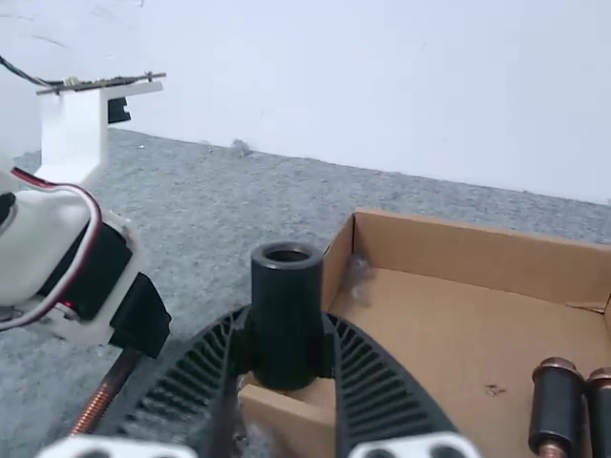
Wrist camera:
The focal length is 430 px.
closer to viewer the surface at (x=137, y=122) vs the surface at (x=268, y=351): the surface at (x=268, y=351)
depth of the surface at (x=183, y=203): 39.9 centimetres
line length the surface at (x=52, y=346) to the black sleeve at (x=284, y=305): 20.3 centimetres
sensor-to-black sleeve at (x=284, y=305) distance: 10.4 centimetres
nearer the camera, the surface at (x=480, y=289) or the surface at (x=595, y=433): the surface at (x=595, y=433)
